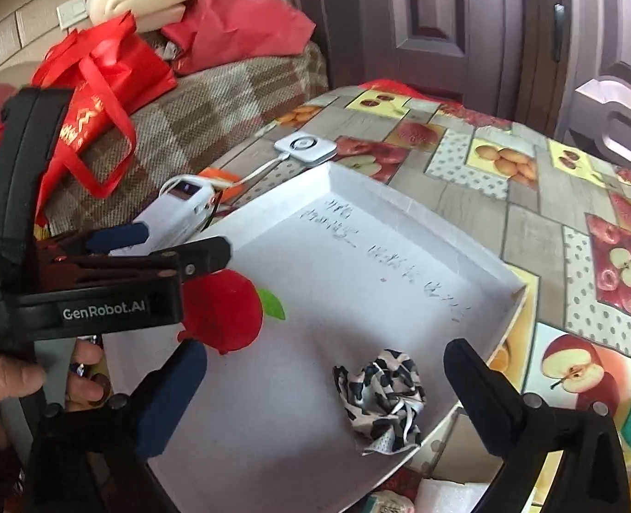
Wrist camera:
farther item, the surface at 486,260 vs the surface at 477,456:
surface at 486,260
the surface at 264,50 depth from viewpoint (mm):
484
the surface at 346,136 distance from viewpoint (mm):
435
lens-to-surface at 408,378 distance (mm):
151
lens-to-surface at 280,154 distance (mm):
420
